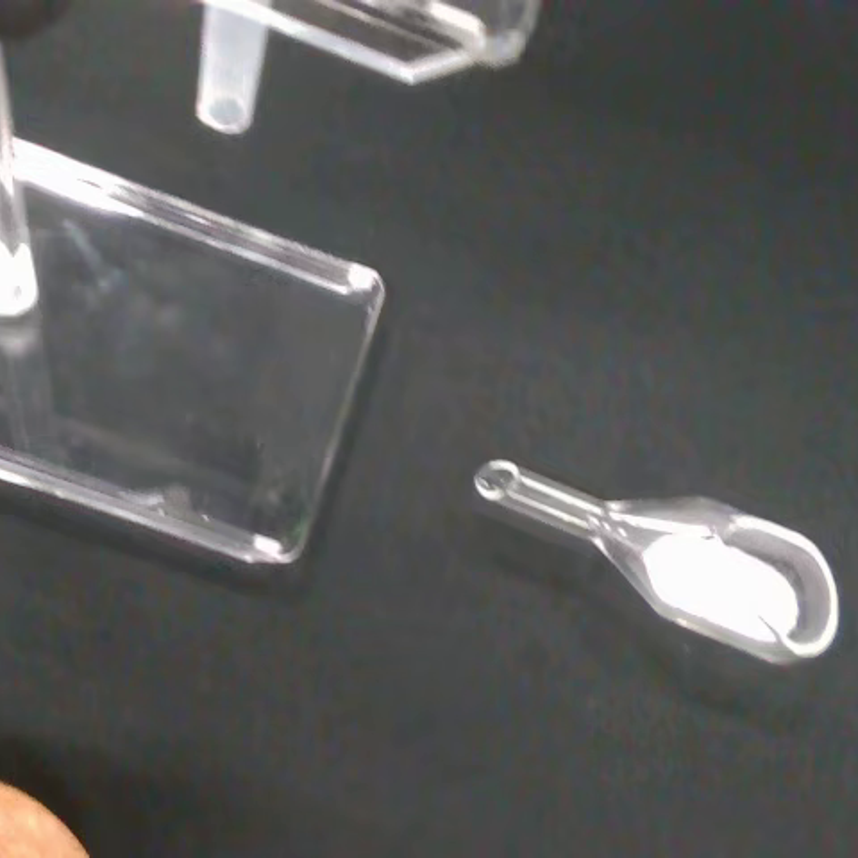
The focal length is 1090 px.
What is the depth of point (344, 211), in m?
0.342
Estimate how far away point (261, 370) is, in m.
0.313
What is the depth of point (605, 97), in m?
0.382
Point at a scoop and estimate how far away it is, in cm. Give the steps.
Location: (724, 572)
Edges: (477, 471), (837, 620)
Apparent size = sqrt((837 - 477)^2 + (620 - 471)^2) = 390 px
Actual size: about 10.8 cm
Depth = focal length * actual size / apparent size = 1090 * 10.8 / 390 = 30.2 cm
